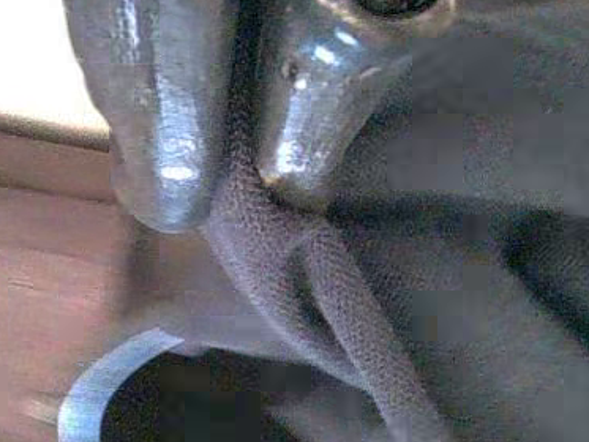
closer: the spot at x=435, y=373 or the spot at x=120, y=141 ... the spot at x=120, y=141
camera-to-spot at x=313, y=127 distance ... 69 mm
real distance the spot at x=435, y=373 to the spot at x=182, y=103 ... 62 mm
